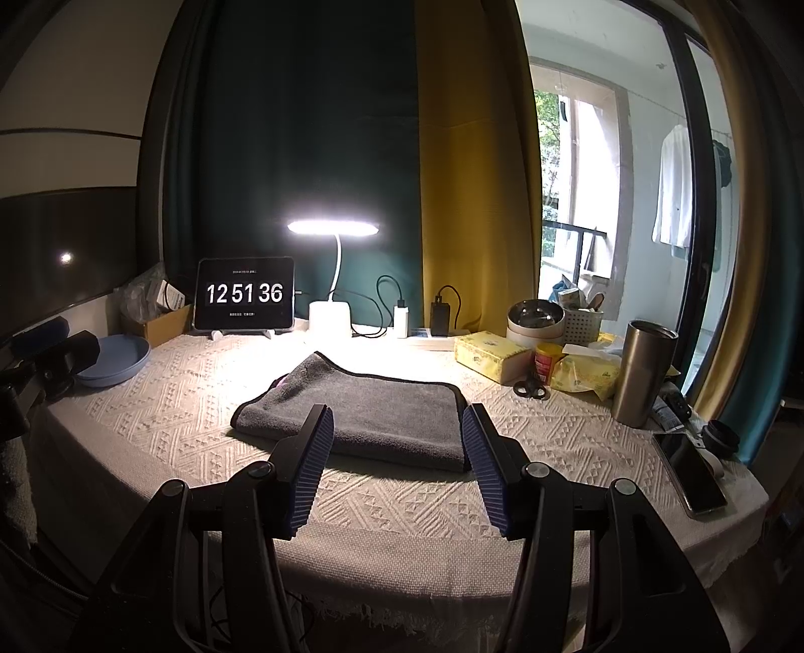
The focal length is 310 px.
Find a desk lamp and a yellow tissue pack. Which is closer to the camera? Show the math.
Desk lamp: pixel (330, 318), depth ≈ 67.1 cm
Yellow tissue pack: pixel (484, 352), depth ≈ 53.0 cm
Depths: 53.0 < 67.1
Answer: yellow tissue pack
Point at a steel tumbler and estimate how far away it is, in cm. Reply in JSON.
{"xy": [648, 350], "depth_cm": 33.0}
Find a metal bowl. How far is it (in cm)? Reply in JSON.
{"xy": [537, 318], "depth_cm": 59.3}
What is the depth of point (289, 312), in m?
0.684
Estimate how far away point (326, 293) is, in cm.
72.6
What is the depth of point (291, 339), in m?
0.660
